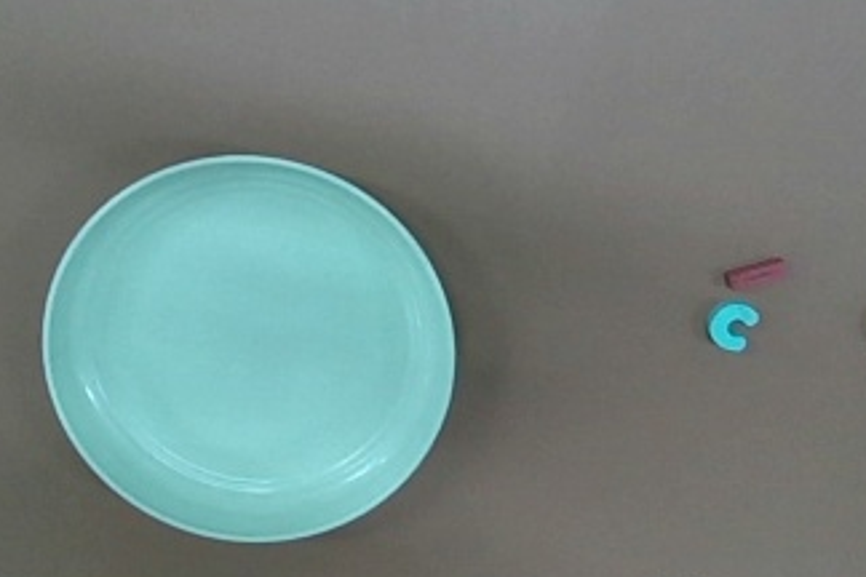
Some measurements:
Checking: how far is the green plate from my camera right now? 515 millimeters.
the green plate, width 197 millimeters.
